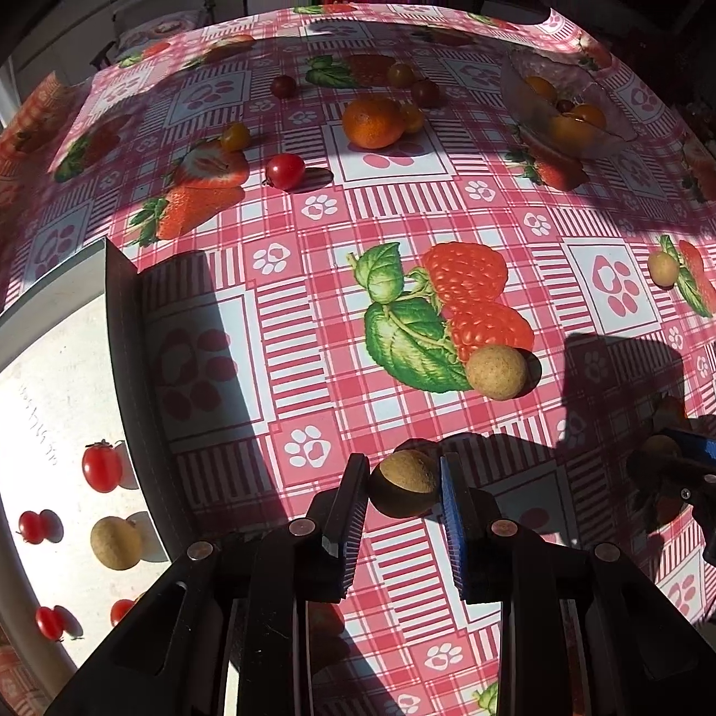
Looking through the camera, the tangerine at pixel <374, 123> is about 15 centimetres away.
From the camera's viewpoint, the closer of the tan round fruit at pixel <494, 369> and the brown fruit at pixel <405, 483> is the brown fruit.
